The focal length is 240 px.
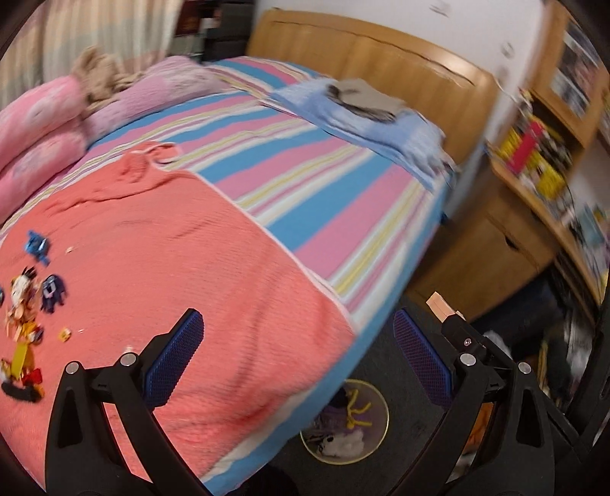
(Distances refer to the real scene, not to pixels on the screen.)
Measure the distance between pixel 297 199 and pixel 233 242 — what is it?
0.16 meters

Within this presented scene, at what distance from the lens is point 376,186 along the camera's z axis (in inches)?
21.29

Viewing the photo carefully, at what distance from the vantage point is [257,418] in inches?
8.26

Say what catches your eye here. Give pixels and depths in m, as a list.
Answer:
- striped bed (324,183): 0.514 m
- blanket (160,244): 0.341 m

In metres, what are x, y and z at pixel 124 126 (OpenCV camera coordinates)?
(-0.614, -0.412, 0.570)

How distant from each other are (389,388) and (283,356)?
2.363ft

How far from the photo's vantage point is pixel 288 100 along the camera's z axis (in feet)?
2.56

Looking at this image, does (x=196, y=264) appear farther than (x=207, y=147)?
No

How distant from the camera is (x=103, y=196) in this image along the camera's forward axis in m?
0.36

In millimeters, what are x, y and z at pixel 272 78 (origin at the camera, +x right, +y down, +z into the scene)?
(-137, -769, 888)

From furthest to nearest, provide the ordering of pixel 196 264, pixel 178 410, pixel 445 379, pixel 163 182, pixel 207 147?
pixel 207 147
pixel 163 182
pixel 196 264
pixel 178 410
pixel 445 379

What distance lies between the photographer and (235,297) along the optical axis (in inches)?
11.85

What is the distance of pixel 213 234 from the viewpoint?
0.37m

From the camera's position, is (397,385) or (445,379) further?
(397,385)

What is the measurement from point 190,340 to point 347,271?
1.001ft

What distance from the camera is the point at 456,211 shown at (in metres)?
1.06

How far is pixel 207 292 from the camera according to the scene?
0.989ft

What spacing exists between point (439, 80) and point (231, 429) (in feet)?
4.16
